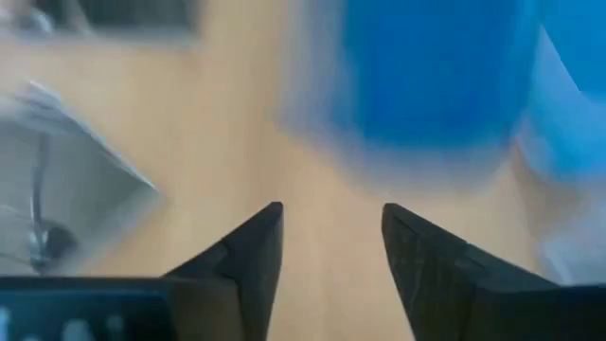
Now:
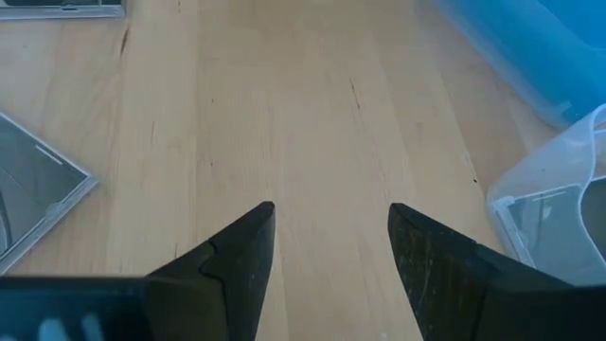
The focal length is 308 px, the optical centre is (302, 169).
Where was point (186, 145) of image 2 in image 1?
[242, 165]
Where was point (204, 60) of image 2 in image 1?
[264, 84]
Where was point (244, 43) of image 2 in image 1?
[302, 70]
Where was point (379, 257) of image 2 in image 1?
hidden
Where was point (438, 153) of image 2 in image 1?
[489, 193]
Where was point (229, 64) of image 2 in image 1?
[287, 90]
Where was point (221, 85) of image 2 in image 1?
[278, 110]
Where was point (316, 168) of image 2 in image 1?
[365, 198]
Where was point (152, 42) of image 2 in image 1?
[217, 65]
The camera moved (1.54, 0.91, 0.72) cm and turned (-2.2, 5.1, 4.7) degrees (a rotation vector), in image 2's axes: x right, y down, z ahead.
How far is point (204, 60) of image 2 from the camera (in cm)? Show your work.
Same point in image 1: (264, 84)
Lens distortion: small
Without the rotation = (264, 84) rotated by (2.2, -5.1, -4.7) degrees = (228, 74)
Shift in x = 228 - 204 = 24 px
Pixels from centre = 228 - 302 = -74 px
Depth = (focal length * move right - pixels from centre * move ahead) / shift = (308 * 1.54 - (-74) * 0.72) / 24 = (474.32 - (-53.28)) / 24 = 527.6 / 24 = 22.0 cm
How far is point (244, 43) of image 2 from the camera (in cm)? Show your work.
Same point in image 1: (302, 70)
Lens distortion: small
Without the rotation = (302, 70) rotated by (2.2, -5.1, -4.7) degrees = (266, 58)
Shift in x = 266 - 244 = 22 px
Pixels from centre = 266 - 302 = -36 px
Depth = (focal length * move right - pixels from centre * move ahead) / shift = (308 * 1.54 - (-36) * 0.72) / 22 = (474.32 - (-25.92)) / 22 = 500.24 / 22 = 22.7 cm
